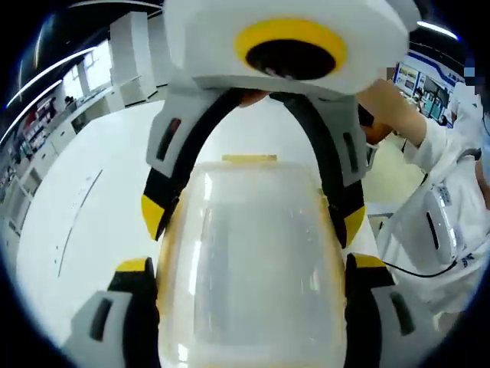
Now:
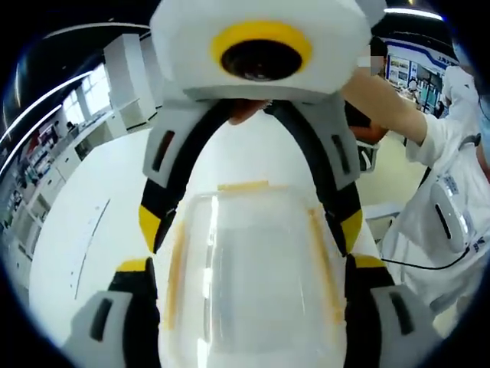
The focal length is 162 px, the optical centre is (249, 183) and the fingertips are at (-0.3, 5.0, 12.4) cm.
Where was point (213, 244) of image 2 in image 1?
[213, 220]
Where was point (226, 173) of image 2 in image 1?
[230, 146]
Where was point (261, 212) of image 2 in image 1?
[267, 188]
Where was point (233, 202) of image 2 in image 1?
[238, 174]
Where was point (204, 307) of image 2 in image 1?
[197, 291]
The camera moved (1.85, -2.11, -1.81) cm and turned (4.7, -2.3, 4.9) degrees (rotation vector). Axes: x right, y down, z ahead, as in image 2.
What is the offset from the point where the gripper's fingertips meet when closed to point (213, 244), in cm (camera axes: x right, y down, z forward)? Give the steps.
Same point in image 1: (213, 220)
Lens distortion: too large to triangulate
Depth ≈ 21.9 cm
Right of the camera ≈ -5.2 cm
Down from the camera ≈ 8.9 cm
Offset = (right, down, depth) - fingertips = (-5.2, 8.9, 21.9) - (-0.3, 5.0, 12.4) = (-4.9, 3.9, 9.5) cm
If I closed now, would that point be between the fingertips? no
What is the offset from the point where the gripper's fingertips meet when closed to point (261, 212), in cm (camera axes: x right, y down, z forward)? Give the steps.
Same point in image 1: (267, 188)
Lens distortion: small
Without the rotation = (267, 188) rotated by (-4.7, 2.3, -4.9) degrees = (275, 200)
Shift in x = 275 - 261 = 14 px
Pixels from centre = 275 - 249 = 26 px
Depth = (focal length * move right - pixels from centre * move ahead) / shift = (162 * 1.85 - 26 * (-1.81)) / 14 = (299.7 - (-47.06)) / 14 = 346.76 / 14 = 24.8 cm
Right of the camera ≈ 1.9 cm
Down from the camera ≈ 4.6 cm
Offset = (right, down, depth) - fingertips = (1.9, 4.6, 24.8) - (-0.3, 5.0, 12.4) = (2.2, -0.4, 12.4) cm
If I closed now, would that point be between the fingertips? no
